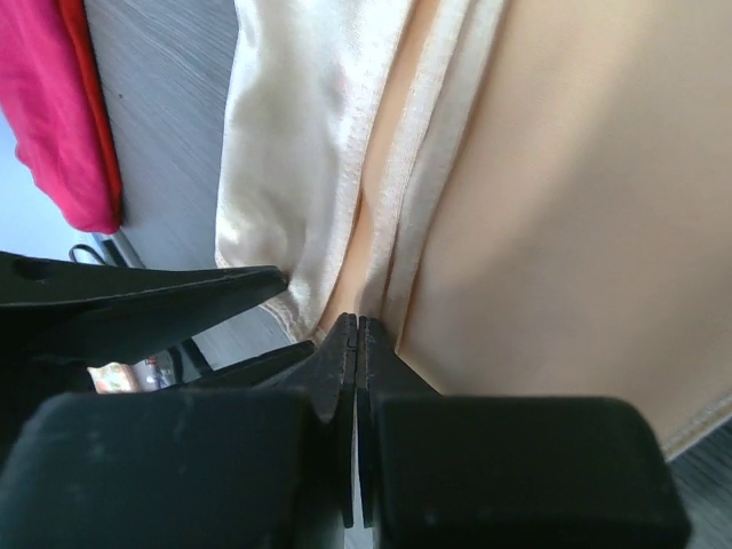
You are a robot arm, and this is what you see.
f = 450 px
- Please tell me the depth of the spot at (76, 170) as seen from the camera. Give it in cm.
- 38 centimeters
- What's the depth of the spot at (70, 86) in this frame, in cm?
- 32 centimeters
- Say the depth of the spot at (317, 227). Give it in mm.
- 147 millimeters
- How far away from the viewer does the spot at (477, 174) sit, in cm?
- 10 centimeters
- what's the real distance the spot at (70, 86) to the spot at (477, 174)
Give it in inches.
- 14 inches
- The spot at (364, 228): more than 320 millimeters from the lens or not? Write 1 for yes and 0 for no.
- 0
